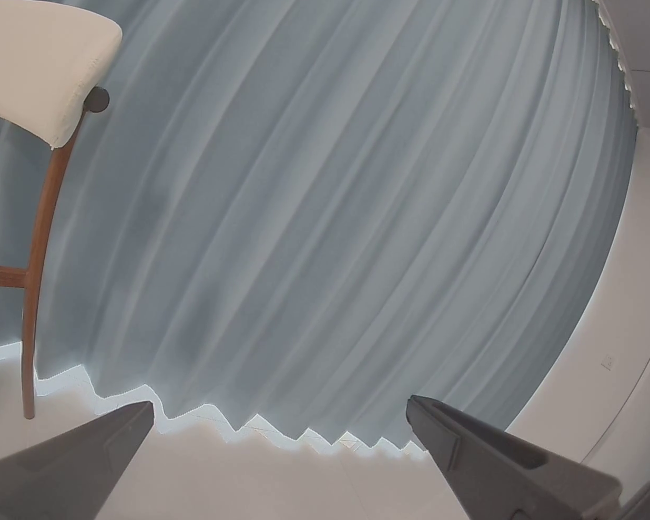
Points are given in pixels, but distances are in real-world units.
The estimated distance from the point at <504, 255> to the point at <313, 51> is 88.2 cm.
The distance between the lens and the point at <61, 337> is 43.8 cm.
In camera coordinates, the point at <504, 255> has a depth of 91.2 cm.
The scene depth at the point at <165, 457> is 51.7 cm.
